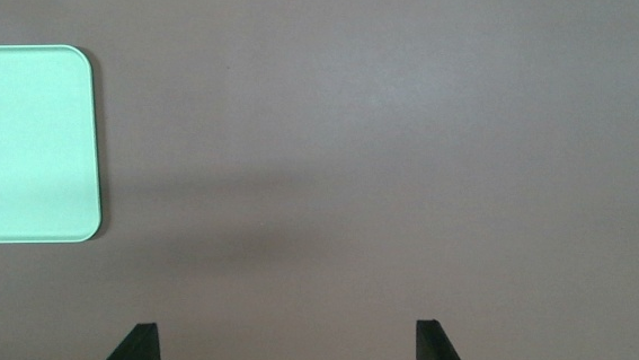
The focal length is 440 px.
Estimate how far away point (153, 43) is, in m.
0.578
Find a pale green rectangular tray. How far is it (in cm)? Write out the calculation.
Pixel: (25, 132)
Edge pixels: (24, 47), (27, 242)
Size in pixels = √((27 - 24)² + (242 - 47)²) = 195 px
Actual size ≈ 26.6 cm
Depth = focal length × actual size / size in pixels = 440 × 26.6 / 195 = 60.0 cm
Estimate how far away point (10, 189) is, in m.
0.595
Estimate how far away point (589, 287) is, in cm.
60.7
